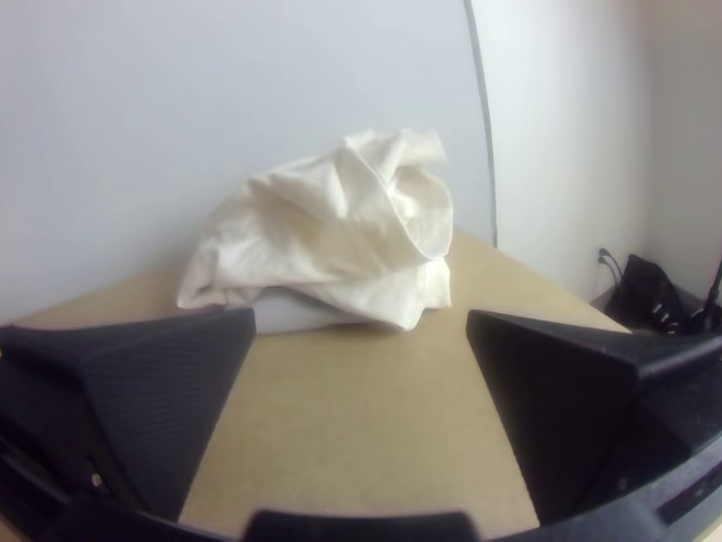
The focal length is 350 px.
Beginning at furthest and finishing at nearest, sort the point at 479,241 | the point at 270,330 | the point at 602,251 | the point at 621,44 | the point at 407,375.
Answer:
the point at 602,251, the point at 621,44, the point at 479,241, the point at 270,330, the point at 407,375

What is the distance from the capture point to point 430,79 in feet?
2.099

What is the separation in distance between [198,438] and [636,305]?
1583 millimetres

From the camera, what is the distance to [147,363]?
0.186 feet

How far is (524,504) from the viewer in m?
0.140

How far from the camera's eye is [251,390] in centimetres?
26.0

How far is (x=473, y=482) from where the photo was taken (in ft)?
0.533

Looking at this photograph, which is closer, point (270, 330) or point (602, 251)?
point (270, 330)

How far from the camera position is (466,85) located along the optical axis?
26.33 inches

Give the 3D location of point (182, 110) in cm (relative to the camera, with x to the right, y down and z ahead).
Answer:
(-33.3, -28.4, 52.2)

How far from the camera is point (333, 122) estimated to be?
24.58 inches

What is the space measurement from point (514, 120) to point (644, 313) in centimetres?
102.9

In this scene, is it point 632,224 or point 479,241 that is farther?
point 632,224

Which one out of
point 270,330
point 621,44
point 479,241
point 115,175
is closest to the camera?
point 270,330

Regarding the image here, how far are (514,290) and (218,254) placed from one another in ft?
0.905

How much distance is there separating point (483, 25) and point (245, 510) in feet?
2.991

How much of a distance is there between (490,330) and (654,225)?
1687 millimetres

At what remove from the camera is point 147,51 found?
0.443 meters

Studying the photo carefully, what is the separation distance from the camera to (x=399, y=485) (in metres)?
0.172

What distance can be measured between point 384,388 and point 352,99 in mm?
562

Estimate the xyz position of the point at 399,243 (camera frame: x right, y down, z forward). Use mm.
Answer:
(25, -18, 223)

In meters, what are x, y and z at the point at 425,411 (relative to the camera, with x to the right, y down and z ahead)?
(0.043, 0.095, 0.216)

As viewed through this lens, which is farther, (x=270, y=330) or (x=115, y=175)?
(x=115, y=175)
